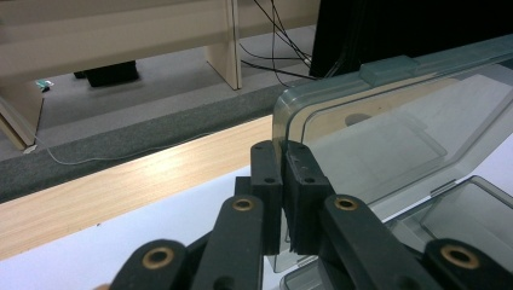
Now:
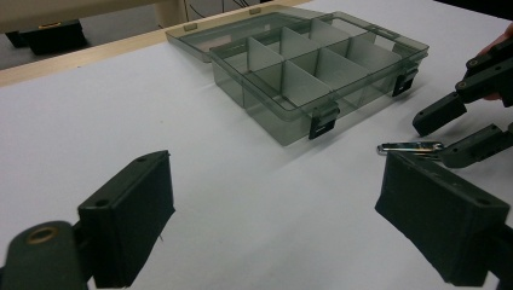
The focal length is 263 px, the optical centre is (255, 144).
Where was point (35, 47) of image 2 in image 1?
[93, 80]
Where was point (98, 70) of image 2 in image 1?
[121, 241]
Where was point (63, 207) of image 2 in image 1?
out of view
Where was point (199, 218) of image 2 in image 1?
out of view
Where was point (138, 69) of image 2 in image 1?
hidden
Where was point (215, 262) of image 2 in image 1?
out of view
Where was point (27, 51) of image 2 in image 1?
[85, 82]
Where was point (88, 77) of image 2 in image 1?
[105, 257]
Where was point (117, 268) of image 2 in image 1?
on the gripper
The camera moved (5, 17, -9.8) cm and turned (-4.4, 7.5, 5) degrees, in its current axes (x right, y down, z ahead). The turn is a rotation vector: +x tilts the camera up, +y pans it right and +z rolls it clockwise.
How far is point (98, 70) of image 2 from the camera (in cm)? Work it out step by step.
Match in image 1: (121, 241)
Lens distortion: small
Corrected for the turn = (121, 241) rotated by (4.4, -7.5, -5) degrees = (88, 238)
Shift in y = 238 - 70 = 168 px
Pixels from centre = 238 - 144 = 94 px
Depth = (focal length * move down - pixels from centre * move ahead) / shift = (263 * 17 - 94 * (-9.8)) / 168 = (4471 - (-921.2)) / 168 = 5392.2 / 168 = 32.1 cm
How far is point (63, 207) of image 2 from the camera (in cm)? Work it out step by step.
Match in image 1: out of view, so can't triangulate
Estimated depth ≈ 18.3 cm
